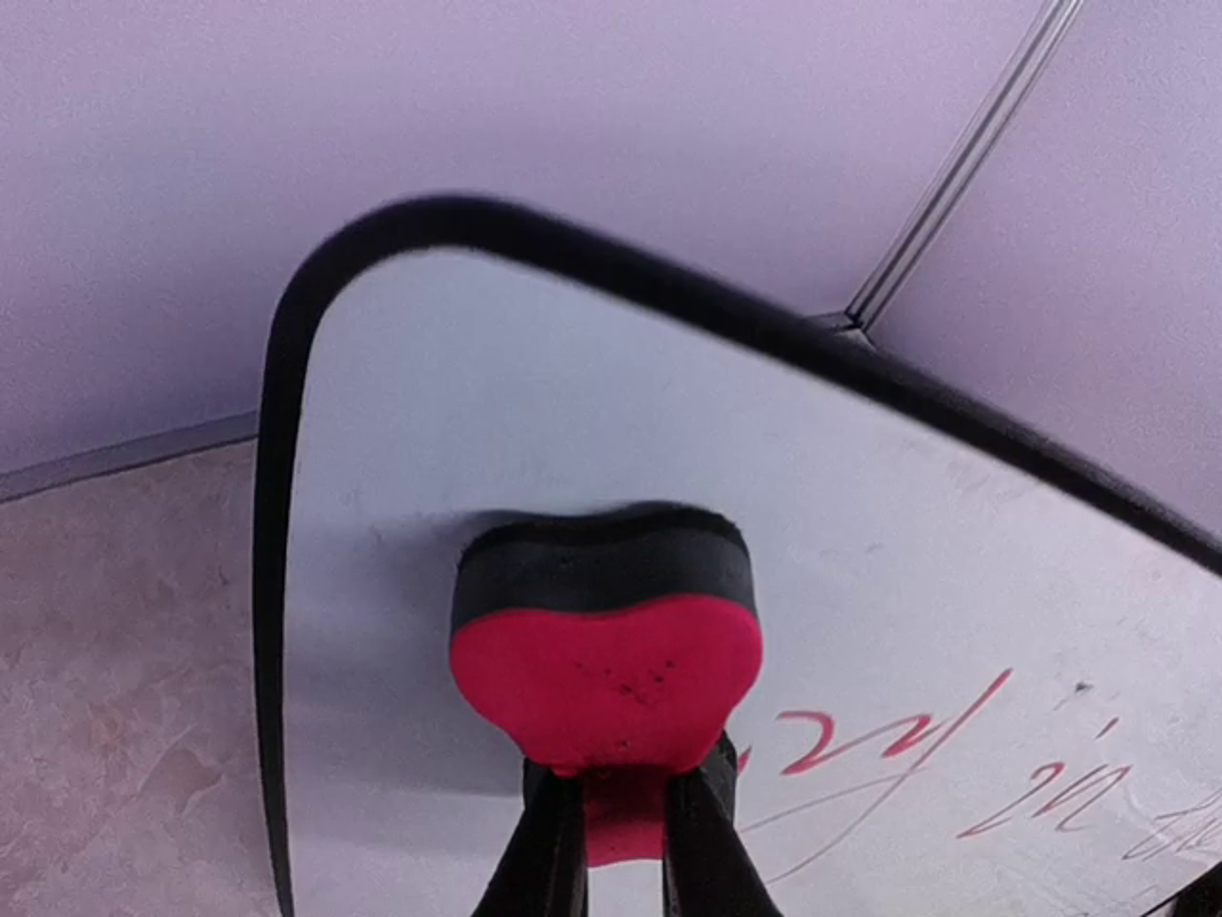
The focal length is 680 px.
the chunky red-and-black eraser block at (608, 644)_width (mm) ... 34
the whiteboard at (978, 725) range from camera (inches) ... 4.3
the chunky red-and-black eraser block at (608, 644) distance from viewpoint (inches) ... 2.8
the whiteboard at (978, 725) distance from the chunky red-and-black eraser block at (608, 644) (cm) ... 8.7
